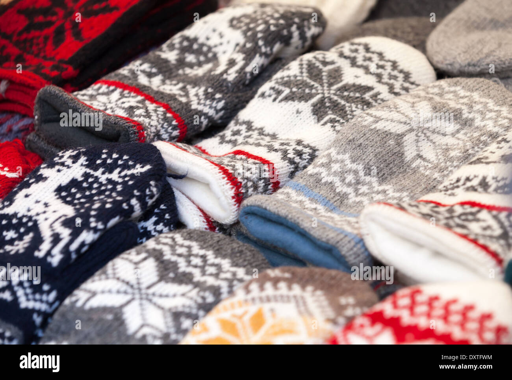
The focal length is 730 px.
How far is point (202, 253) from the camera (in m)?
0.378
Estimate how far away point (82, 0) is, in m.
0.556
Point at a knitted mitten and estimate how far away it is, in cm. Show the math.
Position in the image: (181, 80)
Opposite edges: (30, 145), (320, 18)
Apparent size = √((320 − 30)² + (145 − 18)²) = 317 px
True size ≈ 22.0 cm
Depth = focal length × true size / apparent size = 730 × 22.0 / 317 = 50.7 cm
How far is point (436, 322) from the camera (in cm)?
31.1
